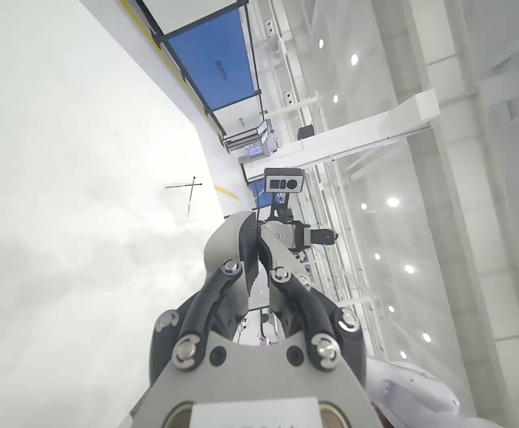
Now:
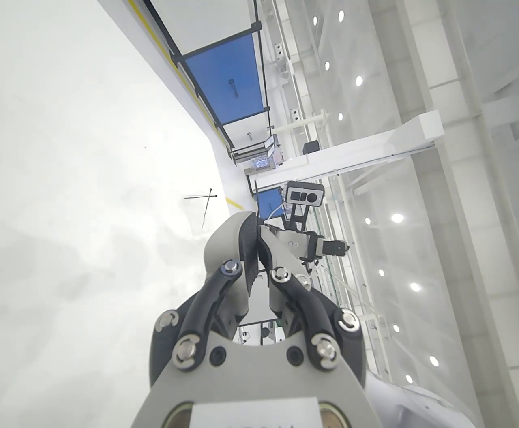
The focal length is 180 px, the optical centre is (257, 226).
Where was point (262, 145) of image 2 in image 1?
[255, 131]
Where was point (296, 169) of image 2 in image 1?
[291, 156]
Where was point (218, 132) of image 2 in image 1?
[208, 119]
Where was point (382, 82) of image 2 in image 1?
[377, 60]
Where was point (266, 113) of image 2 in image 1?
[257, 97]
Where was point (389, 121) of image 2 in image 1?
[384, 102]
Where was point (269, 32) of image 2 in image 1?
[258, 7]
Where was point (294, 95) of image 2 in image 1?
[288, 76]
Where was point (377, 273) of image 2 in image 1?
[373, 257]
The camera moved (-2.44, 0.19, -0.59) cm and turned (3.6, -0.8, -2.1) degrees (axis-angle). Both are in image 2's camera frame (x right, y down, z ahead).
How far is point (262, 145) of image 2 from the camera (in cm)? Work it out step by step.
Same point in image 1: (255, 131)
Lens distortion: small
With the camera's turn undone = (255, 131) rotated by (-3.6, 0.8, 2.1) degrees = (261, 145)
Disparity in x = 261 − 262 = -1 px, too small to triangulate
Depth ≈ 380.0 cm
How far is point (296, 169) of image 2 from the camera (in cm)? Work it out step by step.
Same point in image 1: (291, 156)
Lens distortion: small
With the camera's turn undone = (291, 156) rotated by (-3.6, 0.8, 2.1) degrees = (295, 170)
Disparity in x = 295 − 296 = -1 px, too small to triangulate
Depth ≈ 410.9 cm
